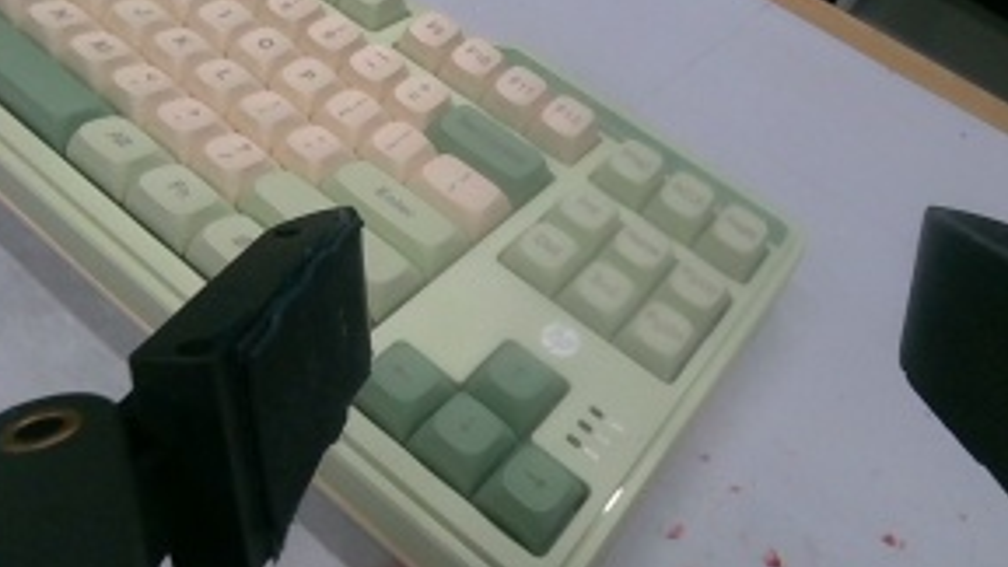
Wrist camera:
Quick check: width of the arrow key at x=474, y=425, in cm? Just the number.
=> 1.7
